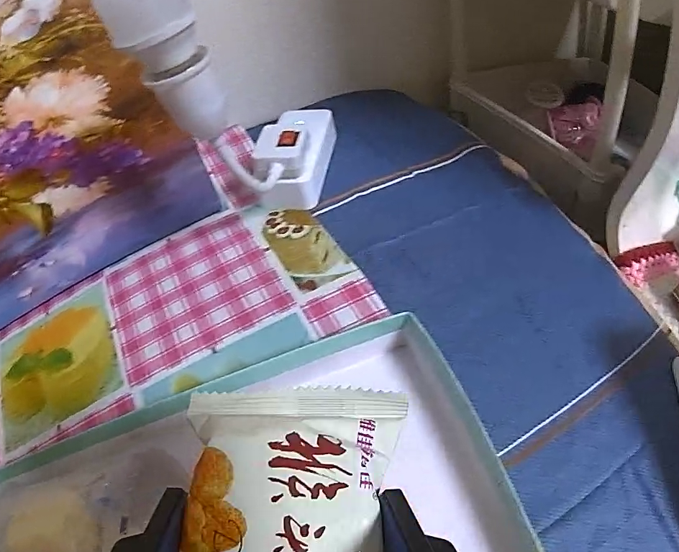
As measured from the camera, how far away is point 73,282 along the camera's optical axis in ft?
1.101

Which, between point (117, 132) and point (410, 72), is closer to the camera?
point (117, 132)

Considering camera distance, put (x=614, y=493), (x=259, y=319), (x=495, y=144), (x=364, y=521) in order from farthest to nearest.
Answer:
(x=495, y=144) > (x=259, y=319) > (x=614, y=493) > (x=364, y=521)

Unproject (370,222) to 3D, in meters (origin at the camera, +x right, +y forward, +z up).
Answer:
(0.025, 0.344, 0.042)

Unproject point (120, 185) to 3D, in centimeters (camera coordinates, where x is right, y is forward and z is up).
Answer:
(-17.1, 32.2, 8.1)

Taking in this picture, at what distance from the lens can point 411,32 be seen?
0.467 metres

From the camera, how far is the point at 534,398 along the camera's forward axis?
0.238 meters

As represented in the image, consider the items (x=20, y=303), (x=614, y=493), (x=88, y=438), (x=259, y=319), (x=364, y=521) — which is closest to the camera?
(x=364, y=521)

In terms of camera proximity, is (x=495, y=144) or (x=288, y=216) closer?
(x=288, y=216)

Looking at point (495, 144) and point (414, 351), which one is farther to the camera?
point (495, 144)

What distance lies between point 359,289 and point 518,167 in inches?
8.43

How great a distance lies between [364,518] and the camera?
0.100 metres

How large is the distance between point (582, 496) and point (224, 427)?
0.204 metres

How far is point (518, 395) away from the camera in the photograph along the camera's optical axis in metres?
0.240

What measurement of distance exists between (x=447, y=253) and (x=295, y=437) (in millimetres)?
232

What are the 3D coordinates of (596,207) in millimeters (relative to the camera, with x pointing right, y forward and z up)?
(253, 382, 81)

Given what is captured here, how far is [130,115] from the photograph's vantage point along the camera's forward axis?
0.302 meters

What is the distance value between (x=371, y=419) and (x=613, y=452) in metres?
0.188

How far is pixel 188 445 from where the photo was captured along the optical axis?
0.232 metres

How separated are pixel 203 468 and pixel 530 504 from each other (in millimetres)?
183

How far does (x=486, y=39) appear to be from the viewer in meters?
0.497

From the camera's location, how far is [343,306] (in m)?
0.290

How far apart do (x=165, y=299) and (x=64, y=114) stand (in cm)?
17.1
